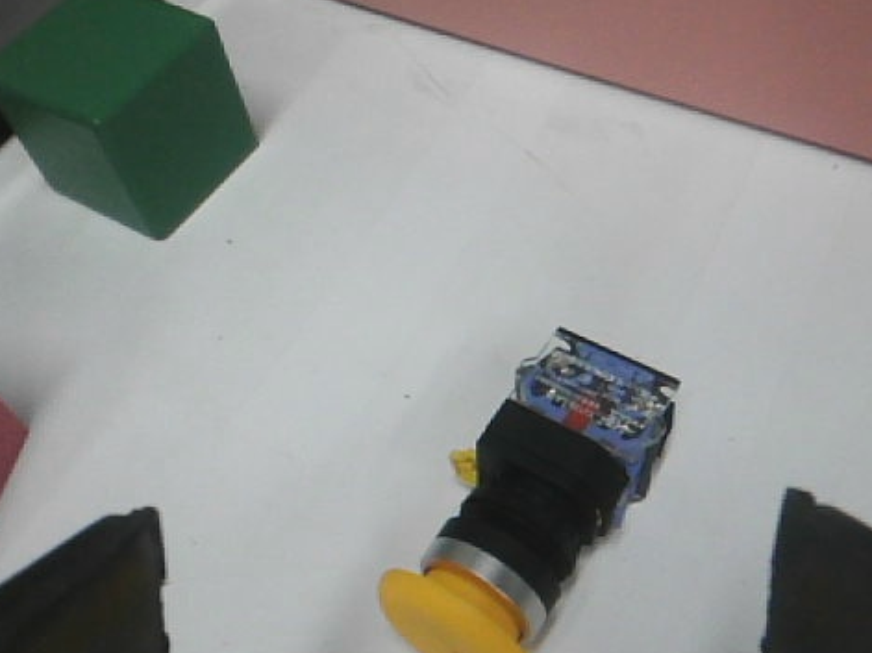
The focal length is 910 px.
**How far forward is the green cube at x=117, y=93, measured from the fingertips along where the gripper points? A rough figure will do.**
15 cm

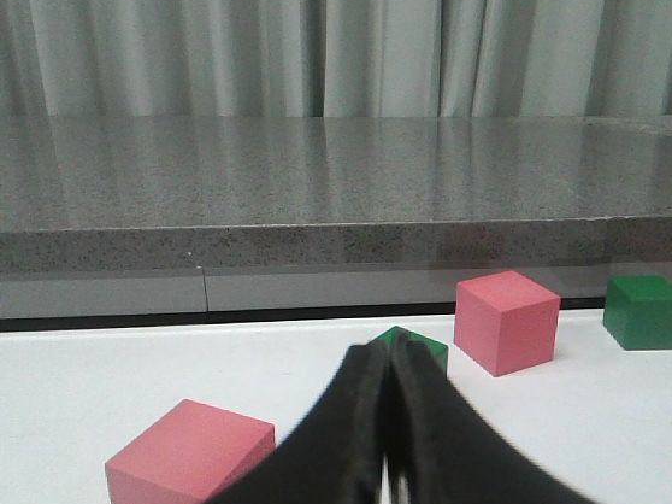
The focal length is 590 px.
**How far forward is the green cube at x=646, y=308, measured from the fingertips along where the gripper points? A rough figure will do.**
34 cm

